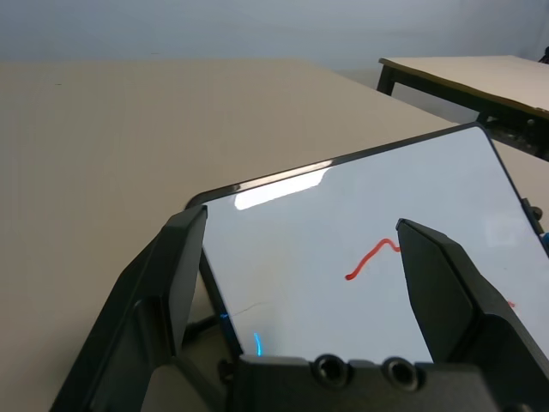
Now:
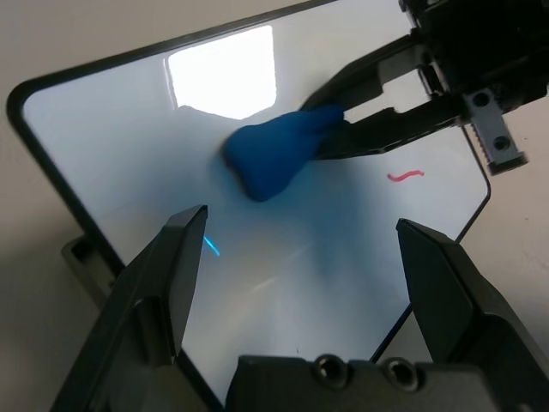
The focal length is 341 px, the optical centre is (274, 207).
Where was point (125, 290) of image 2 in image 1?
on the gripper
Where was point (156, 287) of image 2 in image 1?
on the gripper
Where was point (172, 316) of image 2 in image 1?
on the gripper
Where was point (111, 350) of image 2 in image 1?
on the gripper
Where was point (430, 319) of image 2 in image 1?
on the gripper
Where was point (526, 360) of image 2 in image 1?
on the gripper
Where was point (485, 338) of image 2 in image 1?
on the gripper
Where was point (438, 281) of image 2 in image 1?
on the gripper
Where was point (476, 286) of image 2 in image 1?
on the gripper
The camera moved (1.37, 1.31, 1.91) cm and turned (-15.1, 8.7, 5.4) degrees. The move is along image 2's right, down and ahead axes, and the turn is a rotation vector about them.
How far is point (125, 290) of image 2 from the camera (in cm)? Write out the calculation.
In image 1: it moves with the camera, so can't triangulate
Estimated depth ≈ 7.8 cm
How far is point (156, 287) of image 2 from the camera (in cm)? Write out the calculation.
In image 1: it moves with the camera, so can't triangulate
Estimated depth ≈ 7.9 cm
